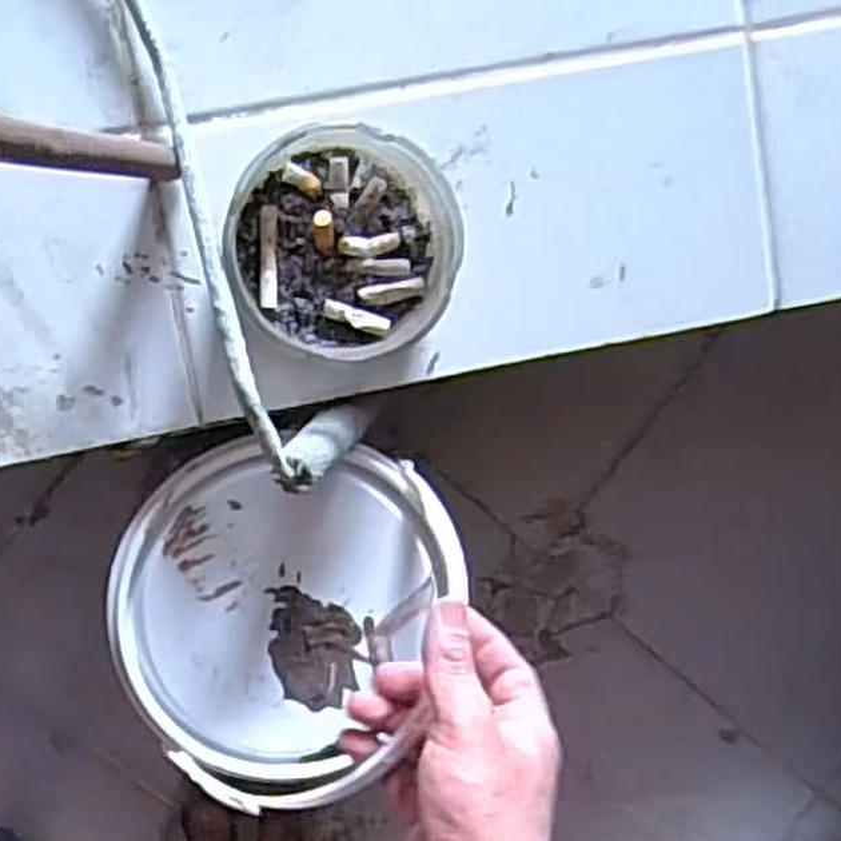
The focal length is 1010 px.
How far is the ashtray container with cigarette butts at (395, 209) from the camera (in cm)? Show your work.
Endpoints: (223, 242), (463, 242)
Actual span ≈ 11.0 cm
Apparent span = 463 - 223 = 240 px
Depth = focal length × actual span / apparent span = 1010 × 11.0 / 240 = 46.3 cm
